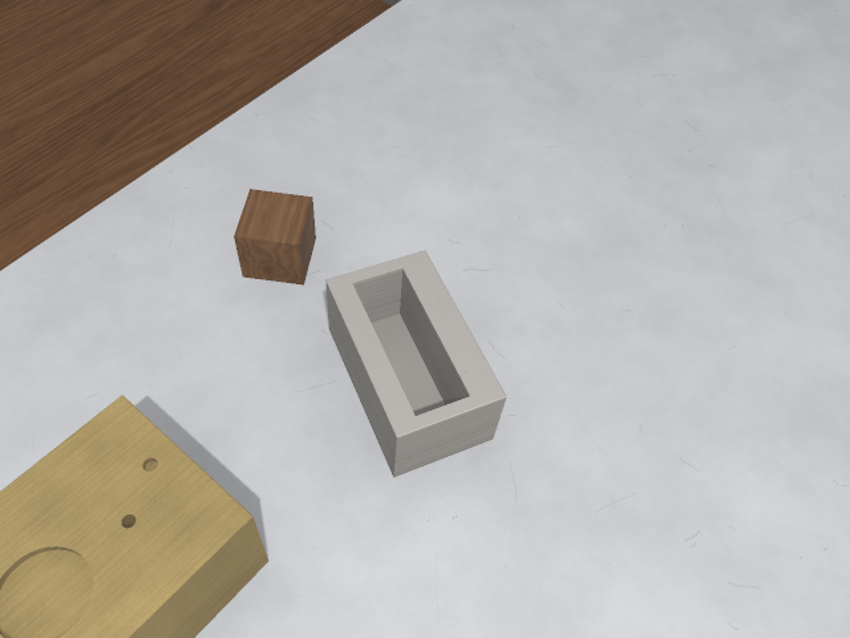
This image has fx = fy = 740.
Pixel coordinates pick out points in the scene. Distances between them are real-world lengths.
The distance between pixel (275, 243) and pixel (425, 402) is 119 millimeters.
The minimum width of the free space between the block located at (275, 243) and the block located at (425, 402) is 35 millimeters.
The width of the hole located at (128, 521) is 5 millimeters.
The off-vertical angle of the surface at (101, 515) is 90 degrees.
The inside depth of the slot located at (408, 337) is 42 millimeters.
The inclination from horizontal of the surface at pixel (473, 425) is 90 degrees.
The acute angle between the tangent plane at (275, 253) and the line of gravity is 0 degrees.
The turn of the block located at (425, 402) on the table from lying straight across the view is 66 degrees.
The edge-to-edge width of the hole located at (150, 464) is 6 millimeters.
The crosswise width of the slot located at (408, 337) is 28 millimeters.
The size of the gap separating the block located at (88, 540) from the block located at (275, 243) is 116 millimeters.
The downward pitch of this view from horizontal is 55 degrees.
